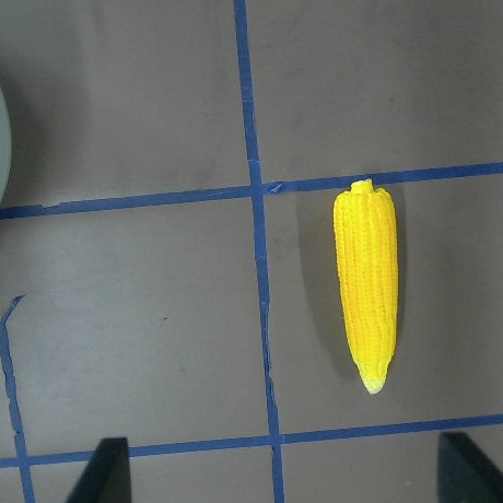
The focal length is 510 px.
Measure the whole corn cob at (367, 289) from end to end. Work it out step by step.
Real size ≈ 18.7 cm
Endpoints: (362, 182), (373, 393)
Size in the image = √((373 - 362)² + (393 - 182)²) = 211 px
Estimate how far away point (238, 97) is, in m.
0.437
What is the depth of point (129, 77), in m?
0.433
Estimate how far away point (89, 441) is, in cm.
49.0
